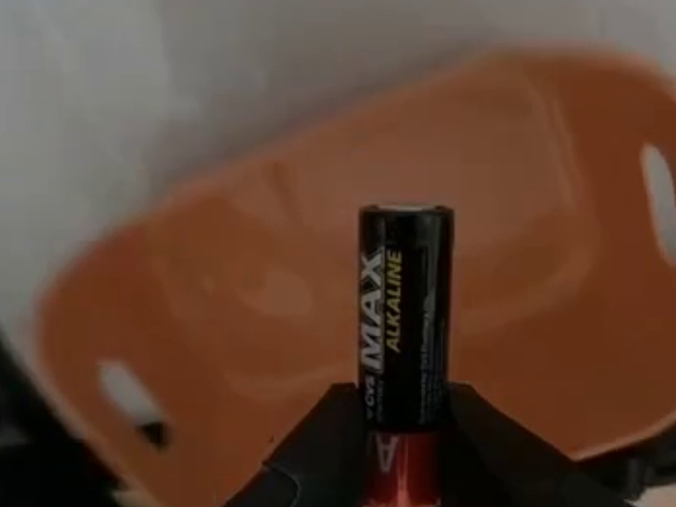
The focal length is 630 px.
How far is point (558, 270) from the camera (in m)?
0.19
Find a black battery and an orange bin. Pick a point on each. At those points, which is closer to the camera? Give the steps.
Black battery: pixel (403, 230), depth: about 9.3 cm
Orange bin: pixel (204, 302), depth: about 19.2 cm
Depths: 9.3 < 19.2
Closer: black battery
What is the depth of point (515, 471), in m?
0.07
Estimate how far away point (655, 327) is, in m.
0.17
